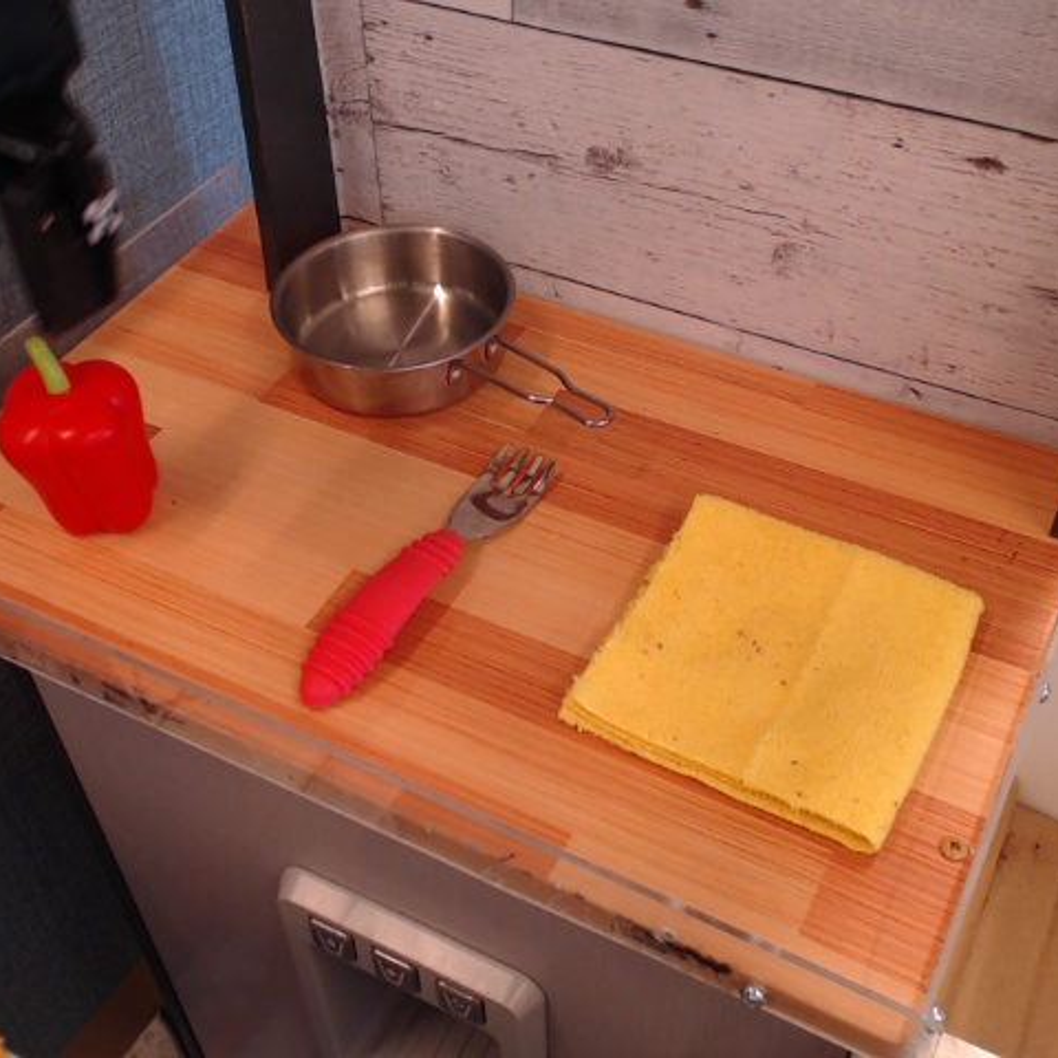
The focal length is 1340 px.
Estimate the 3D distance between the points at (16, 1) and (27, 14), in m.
0.005
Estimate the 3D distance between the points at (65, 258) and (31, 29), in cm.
6.2
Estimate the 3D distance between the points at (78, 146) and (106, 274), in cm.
5.6
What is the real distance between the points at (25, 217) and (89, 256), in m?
0.03
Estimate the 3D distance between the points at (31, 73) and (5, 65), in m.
0.009
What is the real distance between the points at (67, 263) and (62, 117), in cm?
4.5
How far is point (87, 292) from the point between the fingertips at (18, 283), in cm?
3.2
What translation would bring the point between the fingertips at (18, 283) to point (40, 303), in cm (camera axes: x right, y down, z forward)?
1.8, 1.1, -2.9
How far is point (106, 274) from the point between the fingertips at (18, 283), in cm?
3.5
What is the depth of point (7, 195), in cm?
36.1
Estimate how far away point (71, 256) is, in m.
0.39
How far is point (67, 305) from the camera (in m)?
0.39
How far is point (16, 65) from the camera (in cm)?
36.7
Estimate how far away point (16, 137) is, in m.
0.35
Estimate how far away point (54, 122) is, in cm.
35.6
